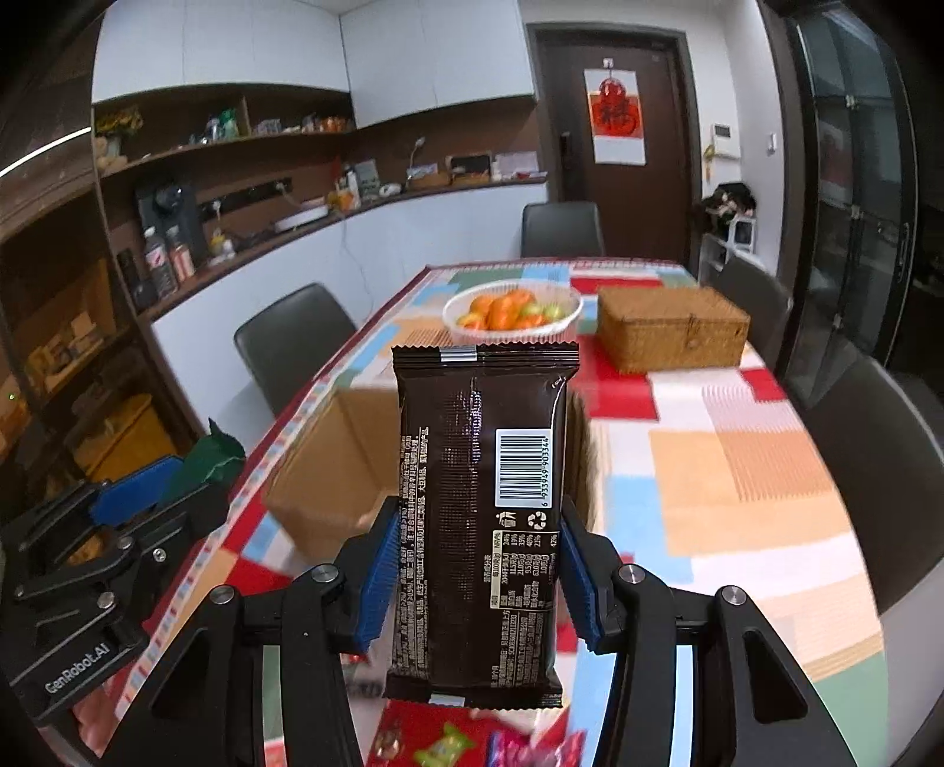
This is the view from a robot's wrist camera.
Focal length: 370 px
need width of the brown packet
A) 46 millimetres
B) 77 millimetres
A)
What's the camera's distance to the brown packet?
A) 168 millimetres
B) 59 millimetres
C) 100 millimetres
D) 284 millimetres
C)
